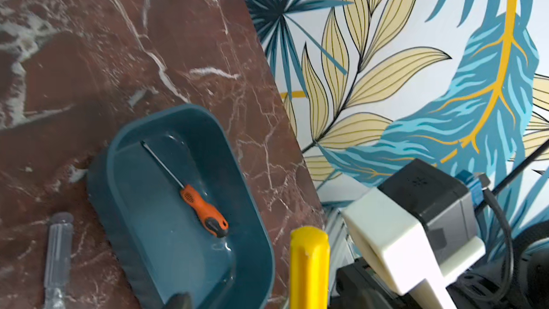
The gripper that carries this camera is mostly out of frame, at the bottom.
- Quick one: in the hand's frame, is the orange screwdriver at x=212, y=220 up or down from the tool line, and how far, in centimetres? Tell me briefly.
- Shift 18.4cm down.
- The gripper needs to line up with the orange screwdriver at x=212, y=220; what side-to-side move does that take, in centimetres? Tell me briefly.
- 7.8cm left or so.
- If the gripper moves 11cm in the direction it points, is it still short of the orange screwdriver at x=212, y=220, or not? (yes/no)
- Yes
